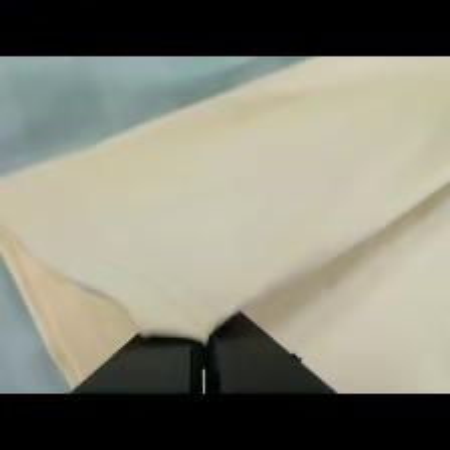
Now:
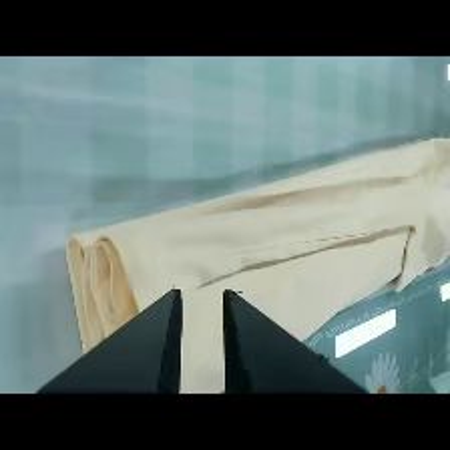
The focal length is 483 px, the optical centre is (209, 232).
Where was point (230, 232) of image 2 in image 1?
[251, 147]
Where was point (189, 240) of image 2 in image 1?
[193, 168]
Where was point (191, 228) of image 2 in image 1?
[193, 153]
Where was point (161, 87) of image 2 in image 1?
out of view
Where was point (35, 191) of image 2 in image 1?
out of view
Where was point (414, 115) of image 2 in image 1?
out of view
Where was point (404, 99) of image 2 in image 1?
out of view
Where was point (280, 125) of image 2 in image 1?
out of view
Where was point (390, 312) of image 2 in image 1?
out of view
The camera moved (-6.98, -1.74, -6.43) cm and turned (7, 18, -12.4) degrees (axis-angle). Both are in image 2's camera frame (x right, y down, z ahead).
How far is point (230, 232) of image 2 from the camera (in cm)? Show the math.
Match in image 1: (251, 147)
Lens distortion: small
With the camera's turn undone = (251, 147) rotated by (-7, -18, 12.4) degrees = (110, 200)
Shift in x = 110 - 230 = -120 px
Pixels from centre = 110 - 209 = -99 px
Depth = (focal length * move right - pixels from centre * move ahead) / shift = (483 * (-6.98) - (-99) * (-6.43)) / (-120) = (-3371.34 - 636.57) / (-120) = -4007.91 / (-120) = 33.4 cm
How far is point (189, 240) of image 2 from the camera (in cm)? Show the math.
Match in image 1: (193, 168)
Lens distortion: small
With the camera's turn undone = (193, 168) rotated by (-7, -18, 12.4) degrees = (45, 206)
Shift in x = 45 - 189 = -144 px
Pixels from centre = 45 - 209 = -164 px
Depth = (focal length * move right - pixels from centre * move ahead) / shift = (483 * (-6.98) - (-164) * (-6.43)) / (-144) = (-3371.34 - 1054.52) / (-144) = -4425.86 / (-144) = 30.7 cm
